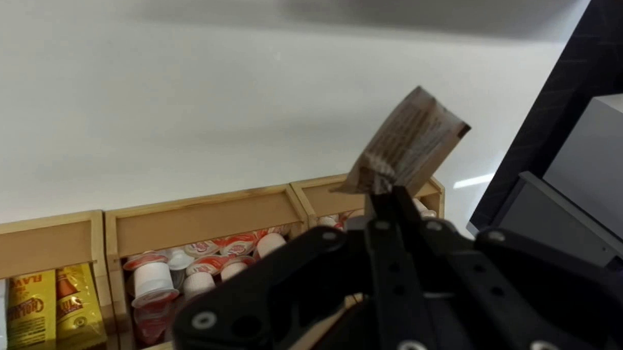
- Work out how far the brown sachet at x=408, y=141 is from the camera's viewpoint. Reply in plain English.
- Maybe 15.1cm.
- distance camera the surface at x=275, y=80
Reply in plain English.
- The camera is 29.9cm from the surface at x=275, y=80.
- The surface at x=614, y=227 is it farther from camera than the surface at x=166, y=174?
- Yes.
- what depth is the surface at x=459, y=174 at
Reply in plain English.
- That's 49.0cm.
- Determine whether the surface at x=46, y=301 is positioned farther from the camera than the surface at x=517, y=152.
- No.
